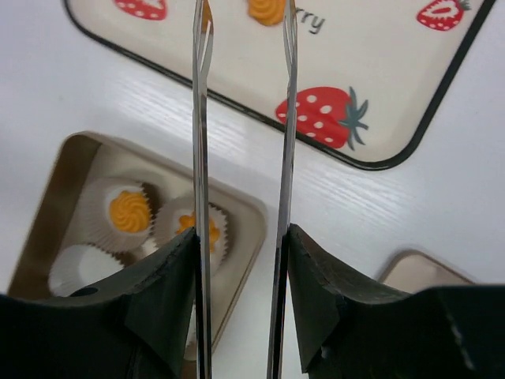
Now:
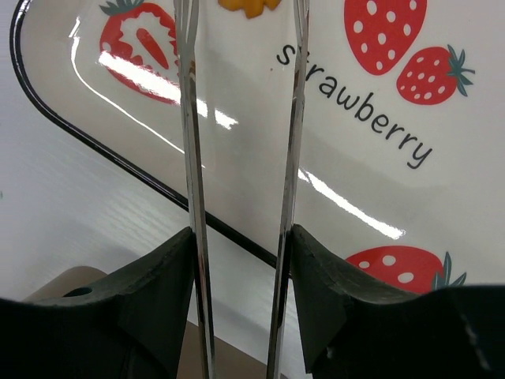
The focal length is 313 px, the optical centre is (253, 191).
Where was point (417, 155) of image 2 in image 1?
[315, 25]
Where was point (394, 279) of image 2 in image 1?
[318, 112]
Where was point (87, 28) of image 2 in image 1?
out of view
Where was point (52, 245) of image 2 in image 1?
[94, 126]
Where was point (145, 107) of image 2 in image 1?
[141, 26]
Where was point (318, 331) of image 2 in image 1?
on the gripper
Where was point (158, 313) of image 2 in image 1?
on the gripper
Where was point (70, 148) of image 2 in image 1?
[100, 60]
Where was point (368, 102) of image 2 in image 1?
out of view
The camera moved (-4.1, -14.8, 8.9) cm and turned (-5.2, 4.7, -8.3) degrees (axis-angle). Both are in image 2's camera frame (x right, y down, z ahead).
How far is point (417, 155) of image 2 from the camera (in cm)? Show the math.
In image 1: (315, 25)
Lens distortion: small
Corrected for the turn = (315, 25) rotated by (5.2, -4.7, 8.3) degrees = (317, -1)
Parallax in y = -1 - 155 = -156 px
Pixels from centre = -1 - 191 = -192 px
Depth = (focal length * move down - pixels from centre * move ahead) / parallax = (313 * (-14.8) - (-192) * 8.9) / (-156) = (-4632.4 - (-1708.8)) / (-156) = -2923.6 / (-156) = 18.7 cm
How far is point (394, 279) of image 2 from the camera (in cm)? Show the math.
In image 1: (318, 112)
Lens distortion: small
Corrected for the turn = (318, 112) rotated by (5.2, -4.7, 8.3) degrees = (306, 91)
Parallax in y = 91 - 279 = -188 px
Pixels from centre = 91 - 191 = -100 px
Depth = (focal length * move down - pixels from centre * move ahead) / parallax = (313 * (-14.8) - (-100) * 8.9) / (-188) = (-4632.4 - (-890)) / (-188) = -3742.4 / (-188) = 19.9 cm
